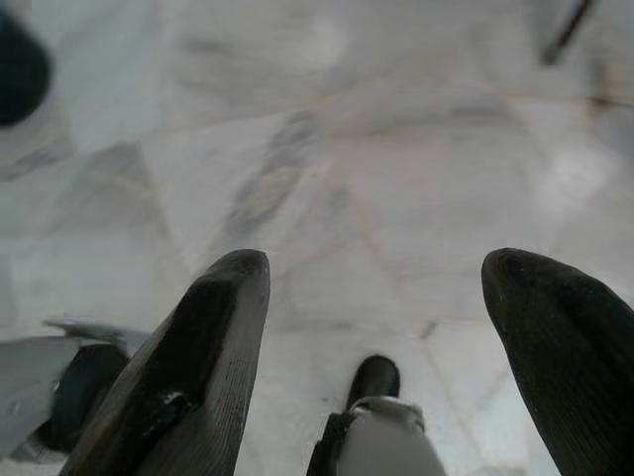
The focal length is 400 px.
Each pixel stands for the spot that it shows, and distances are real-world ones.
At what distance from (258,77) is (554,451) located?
820 mm

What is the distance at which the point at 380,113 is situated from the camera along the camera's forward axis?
0.76 meters

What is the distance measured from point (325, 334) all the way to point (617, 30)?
82.7 centimetres

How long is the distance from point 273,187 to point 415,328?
334mm

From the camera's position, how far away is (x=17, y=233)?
2.718ft

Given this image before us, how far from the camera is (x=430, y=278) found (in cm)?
62.5

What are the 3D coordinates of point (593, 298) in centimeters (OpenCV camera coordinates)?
(4.8, 1.1, 6.8)

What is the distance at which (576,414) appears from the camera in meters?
0.07

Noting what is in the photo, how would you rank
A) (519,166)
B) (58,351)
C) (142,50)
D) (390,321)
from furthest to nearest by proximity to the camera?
(142,50) > (519,166) > (390,321) > (58,351)

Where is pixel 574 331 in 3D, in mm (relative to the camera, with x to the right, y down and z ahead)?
(43, 16, 65)

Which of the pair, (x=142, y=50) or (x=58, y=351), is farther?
(x=142, y=50)

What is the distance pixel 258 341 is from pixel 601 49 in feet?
3.26

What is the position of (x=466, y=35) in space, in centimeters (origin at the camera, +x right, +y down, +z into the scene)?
(31.5, -40.6, 82.1)

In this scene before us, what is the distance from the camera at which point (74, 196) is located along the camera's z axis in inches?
32.20

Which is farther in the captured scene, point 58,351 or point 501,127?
point 501,127

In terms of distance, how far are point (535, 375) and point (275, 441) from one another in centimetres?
62.0

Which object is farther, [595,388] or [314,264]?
[314,264]

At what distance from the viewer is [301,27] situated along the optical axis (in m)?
0.82

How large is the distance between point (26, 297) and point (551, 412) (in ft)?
3.12

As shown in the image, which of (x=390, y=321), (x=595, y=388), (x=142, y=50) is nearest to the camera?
(x=595, y=388)

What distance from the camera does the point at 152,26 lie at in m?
0.85

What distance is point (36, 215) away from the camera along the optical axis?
2.716ft

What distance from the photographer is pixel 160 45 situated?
0.84 meters
